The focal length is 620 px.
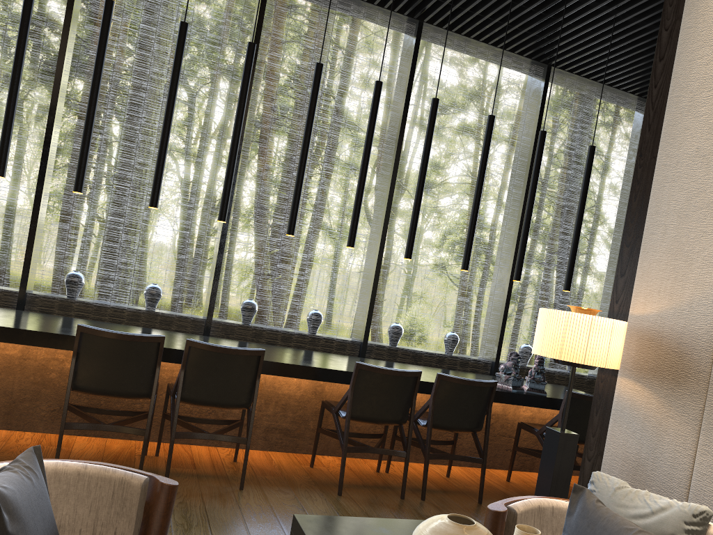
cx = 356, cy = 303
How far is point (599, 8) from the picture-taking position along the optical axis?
5240mm

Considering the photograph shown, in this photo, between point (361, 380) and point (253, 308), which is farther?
point (253, 308)

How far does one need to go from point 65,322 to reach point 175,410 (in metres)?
1.37

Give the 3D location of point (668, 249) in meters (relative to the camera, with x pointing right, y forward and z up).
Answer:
(1.36, 2.69, 0.24)

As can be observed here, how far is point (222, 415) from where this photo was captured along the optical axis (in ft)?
14.4

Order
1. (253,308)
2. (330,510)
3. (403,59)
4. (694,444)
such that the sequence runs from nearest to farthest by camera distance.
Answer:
(694,444), (330,510), (253,308), (403,59)

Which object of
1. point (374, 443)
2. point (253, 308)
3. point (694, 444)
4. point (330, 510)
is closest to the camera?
point (694, 444)

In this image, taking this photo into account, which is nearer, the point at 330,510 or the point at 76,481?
the point at 76,481

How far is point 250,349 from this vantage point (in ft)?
11.8

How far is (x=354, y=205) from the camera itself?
182 inches

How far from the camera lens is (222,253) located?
548 centimetres

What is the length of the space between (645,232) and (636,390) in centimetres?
72

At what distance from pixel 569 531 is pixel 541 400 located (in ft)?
9.29

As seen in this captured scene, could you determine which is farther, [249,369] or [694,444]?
[249,369]

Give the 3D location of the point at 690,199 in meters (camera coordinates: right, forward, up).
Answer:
(1.42, 2.63, 0.44)

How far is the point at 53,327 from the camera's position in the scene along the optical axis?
3913mm

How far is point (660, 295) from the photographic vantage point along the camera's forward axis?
2.70 meters

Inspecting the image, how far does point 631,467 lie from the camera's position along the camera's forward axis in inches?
106

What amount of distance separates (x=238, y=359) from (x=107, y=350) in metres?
0.71

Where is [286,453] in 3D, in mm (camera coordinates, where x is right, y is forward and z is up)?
(-515, 4540, -1098)

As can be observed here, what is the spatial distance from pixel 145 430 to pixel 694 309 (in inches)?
111

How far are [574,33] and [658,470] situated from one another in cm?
453

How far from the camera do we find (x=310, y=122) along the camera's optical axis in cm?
445
